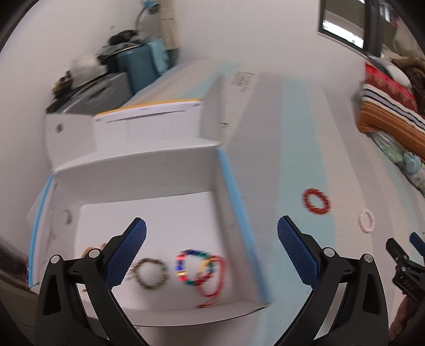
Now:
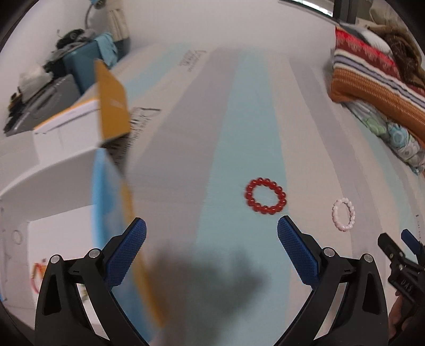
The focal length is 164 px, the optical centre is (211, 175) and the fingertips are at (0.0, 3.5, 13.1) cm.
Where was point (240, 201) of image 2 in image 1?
[300, 204]
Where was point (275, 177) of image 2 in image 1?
[321, 188]
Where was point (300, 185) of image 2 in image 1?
[337, 196]
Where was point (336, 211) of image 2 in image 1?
[361, 218]
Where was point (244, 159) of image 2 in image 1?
[300, 173]
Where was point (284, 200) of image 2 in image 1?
[328, 205]
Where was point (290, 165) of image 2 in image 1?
[330, 181]
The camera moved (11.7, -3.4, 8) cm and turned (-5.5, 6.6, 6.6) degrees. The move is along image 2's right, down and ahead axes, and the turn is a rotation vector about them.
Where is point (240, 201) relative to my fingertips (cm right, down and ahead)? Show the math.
Same point in image 1: (300, 204)
Lens distortion: too large to triangulate
Depth ≈ 26.7 cm
Right of the camera ≈ 4.9 cm
Down from the camera ≈ 4.4 cm
Offset = (right, down, depth) - fingertips = (4.9, 4.4, 26.7) - (0.0, 3.5, 13.1) = (4.9, 0.9, 13.6) cm
Is that point where the fingertips would close? no
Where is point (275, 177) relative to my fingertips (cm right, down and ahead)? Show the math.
Same point in image 1: (321, 188)
Lens distortion: too large to triangulate
Depth ≈ 29.9 cm
Right of the camera ≈ 12.3 cm
Down from the camera ≈ 0.4 cm
Offset = (right, down, depth) - fingertips = (12.3, 0.4, 29.9) - (0.0, 3.5, 13.1) = (12.3, -3.1, 16.8) cm
Is that point where the fingertips would close? no
